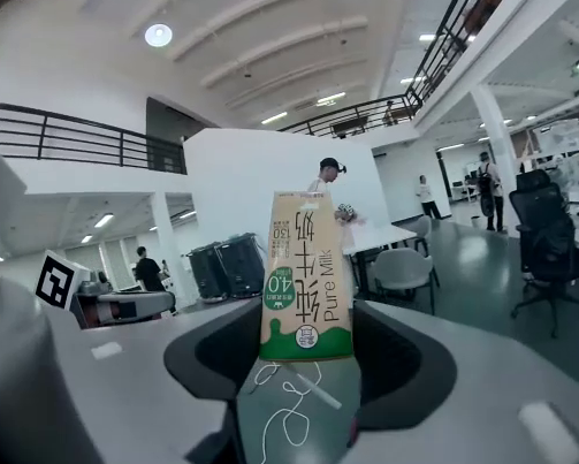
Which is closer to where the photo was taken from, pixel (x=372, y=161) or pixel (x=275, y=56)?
pixel (x=372, y=161)
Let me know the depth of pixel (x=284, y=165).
about 2.95 meters
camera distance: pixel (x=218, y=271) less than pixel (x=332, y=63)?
yep
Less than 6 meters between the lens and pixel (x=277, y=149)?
yep
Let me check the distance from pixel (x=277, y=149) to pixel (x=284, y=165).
about 0.34 meters
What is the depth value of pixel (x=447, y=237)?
about 2.47 meters
